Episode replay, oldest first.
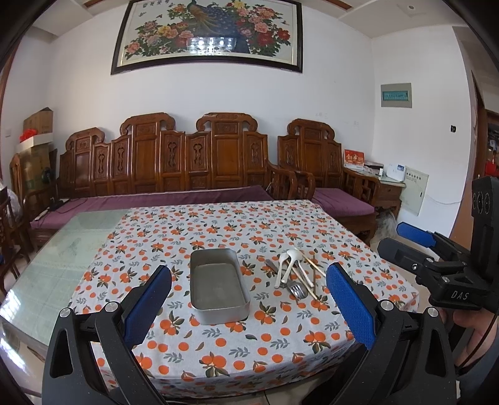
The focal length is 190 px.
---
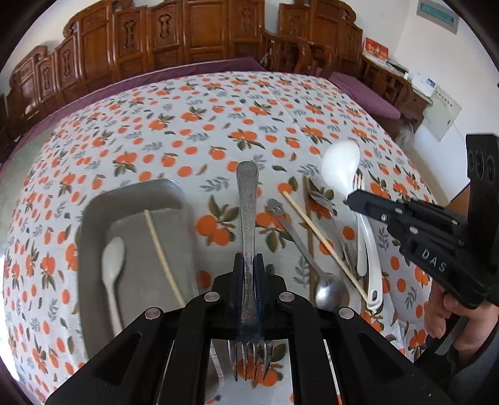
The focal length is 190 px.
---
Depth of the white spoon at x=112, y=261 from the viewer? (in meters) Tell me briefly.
About 0.17 m from the camera.

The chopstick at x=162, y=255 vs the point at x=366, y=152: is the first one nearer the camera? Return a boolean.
True

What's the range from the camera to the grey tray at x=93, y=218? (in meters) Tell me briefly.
0.17 m from the camera.

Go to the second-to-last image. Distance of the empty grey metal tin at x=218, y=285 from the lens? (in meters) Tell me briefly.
0.46 m, roughly.

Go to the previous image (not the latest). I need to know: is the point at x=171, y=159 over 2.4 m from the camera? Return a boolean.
False

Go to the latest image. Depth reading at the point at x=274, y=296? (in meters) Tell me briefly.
About 0.08 m.

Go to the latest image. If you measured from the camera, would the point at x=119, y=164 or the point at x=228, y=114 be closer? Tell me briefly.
the point at x=119, y=164

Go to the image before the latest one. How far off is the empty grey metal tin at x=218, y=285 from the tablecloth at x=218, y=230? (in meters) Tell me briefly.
Straight line: 0.29 m.

